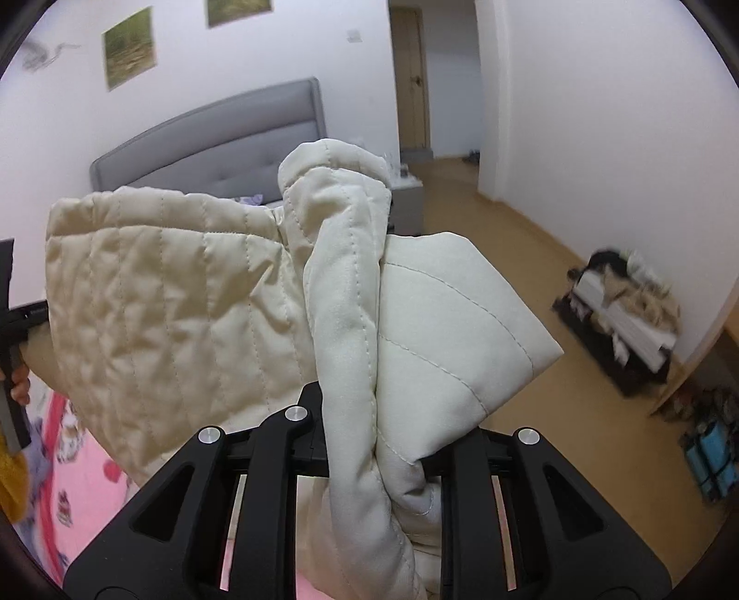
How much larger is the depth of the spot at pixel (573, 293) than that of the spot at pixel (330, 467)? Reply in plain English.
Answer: The additional distance from the camera to the spot at pixel (573, 293), beyond the spot at pixel (330, 467), is 0.97 metres.
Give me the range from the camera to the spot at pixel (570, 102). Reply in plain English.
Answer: The range from the camera to the spot at pixel (570, 102) is 1.06 metres.
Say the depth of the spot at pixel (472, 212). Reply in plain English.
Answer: Along the camera's viewing axis, the spot at pixel (472, 212) is 2.08 metres out.
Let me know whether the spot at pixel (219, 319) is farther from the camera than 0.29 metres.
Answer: nope
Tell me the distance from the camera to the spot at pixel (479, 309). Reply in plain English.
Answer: From the viewpoint of this photo, the spot at pixel (479, 309) is 0.08 metres away.
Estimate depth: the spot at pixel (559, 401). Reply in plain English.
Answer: The spot at pixel (559, 401) sits 0.89 metres from the camera.
